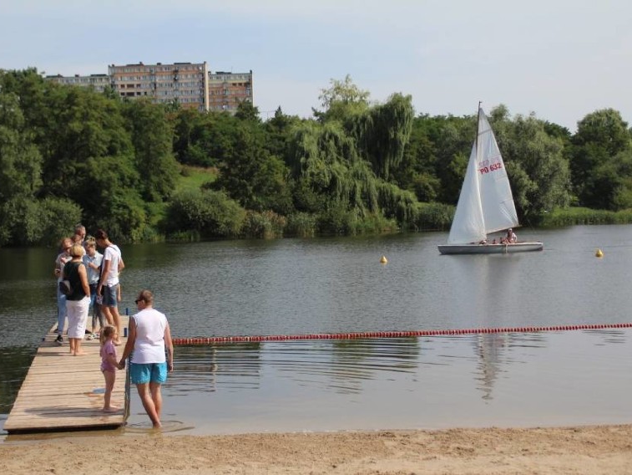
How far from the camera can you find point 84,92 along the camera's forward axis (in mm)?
69313

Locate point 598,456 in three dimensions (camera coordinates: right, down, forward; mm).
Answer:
(3046, 2357, 9752)

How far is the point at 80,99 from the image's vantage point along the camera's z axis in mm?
67876

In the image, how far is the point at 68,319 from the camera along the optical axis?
49.2ft

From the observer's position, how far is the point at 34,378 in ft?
44.8

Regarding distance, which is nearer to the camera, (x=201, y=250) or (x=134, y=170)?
(x=201, y=250)

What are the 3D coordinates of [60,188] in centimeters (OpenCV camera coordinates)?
(-1990, -380, 6992)

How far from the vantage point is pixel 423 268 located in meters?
39.3

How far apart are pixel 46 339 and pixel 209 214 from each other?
168ft

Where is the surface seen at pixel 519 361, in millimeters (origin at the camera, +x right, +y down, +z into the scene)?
(3768, 2294, 16697)

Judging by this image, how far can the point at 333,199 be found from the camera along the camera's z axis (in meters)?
67.3

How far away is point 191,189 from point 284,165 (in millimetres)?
8334

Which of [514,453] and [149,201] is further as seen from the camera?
[149,201]

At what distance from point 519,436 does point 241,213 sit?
5894 cm

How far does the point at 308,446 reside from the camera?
412 inches

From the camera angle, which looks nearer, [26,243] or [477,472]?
[477,472]

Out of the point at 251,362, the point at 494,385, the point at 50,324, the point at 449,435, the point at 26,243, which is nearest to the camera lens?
the point at 449,435

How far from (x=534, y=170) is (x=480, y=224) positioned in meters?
26.0

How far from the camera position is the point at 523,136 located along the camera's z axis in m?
73.3

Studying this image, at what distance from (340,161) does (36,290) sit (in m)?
37.8

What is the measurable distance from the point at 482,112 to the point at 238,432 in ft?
121

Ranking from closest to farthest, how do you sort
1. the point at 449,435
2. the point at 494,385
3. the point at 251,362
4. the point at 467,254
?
1. the point at 449,435
2. the point at 494,385
3. the point at 251,362
4. the point at 467,254

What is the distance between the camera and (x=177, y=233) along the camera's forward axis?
69203 millimetres
